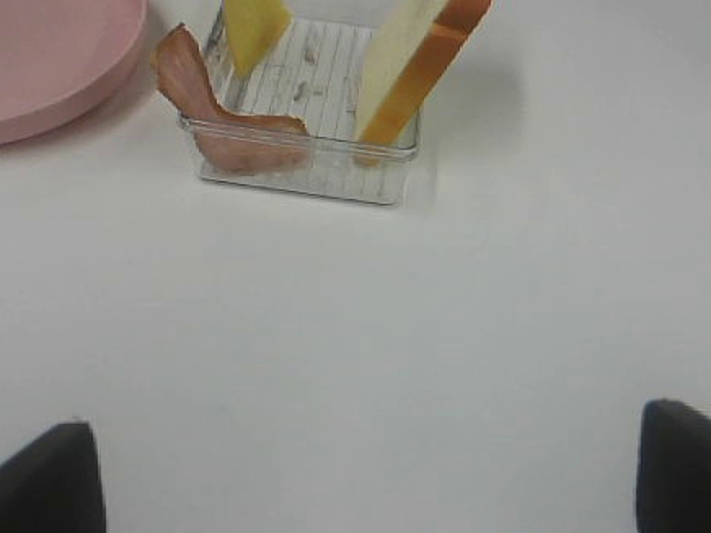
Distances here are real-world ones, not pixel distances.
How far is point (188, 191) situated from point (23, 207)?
8.9cm

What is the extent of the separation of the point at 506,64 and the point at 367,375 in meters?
0.271

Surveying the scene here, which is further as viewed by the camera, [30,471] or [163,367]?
[163,367]

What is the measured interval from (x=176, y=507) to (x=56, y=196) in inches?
7.88

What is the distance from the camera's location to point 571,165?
1.655 feet

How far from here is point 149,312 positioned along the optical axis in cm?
41.6

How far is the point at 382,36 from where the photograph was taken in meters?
0.515

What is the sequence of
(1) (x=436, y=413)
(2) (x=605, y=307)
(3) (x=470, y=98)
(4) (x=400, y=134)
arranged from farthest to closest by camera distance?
(3) (x=470, y=98), (4) (x=400, y=134), (2) (x=605, y=307), (1) (x=436, y=413)

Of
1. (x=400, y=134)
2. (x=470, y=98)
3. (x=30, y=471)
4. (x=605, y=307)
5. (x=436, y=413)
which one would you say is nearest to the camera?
(x=30, y=471)

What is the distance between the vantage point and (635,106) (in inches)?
21.36

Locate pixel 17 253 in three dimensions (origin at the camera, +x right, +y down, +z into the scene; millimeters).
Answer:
(-179, -7, 434)

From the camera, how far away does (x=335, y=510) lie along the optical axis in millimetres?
358

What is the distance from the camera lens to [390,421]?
387 millimetres

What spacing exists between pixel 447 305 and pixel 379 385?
0.062 metres

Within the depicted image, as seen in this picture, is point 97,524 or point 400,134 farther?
point 400,134

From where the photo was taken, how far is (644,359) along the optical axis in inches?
16.49

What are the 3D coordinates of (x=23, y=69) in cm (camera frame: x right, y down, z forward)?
(-20.9, -12.4, 51.7)

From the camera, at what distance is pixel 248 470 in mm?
367

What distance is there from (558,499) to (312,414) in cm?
11.8

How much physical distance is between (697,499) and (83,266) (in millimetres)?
379

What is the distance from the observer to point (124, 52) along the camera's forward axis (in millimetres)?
496

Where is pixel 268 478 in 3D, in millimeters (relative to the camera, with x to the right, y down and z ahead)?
(-39, 94, 365)

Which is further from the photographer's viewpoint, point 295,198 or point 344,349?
point 295,198
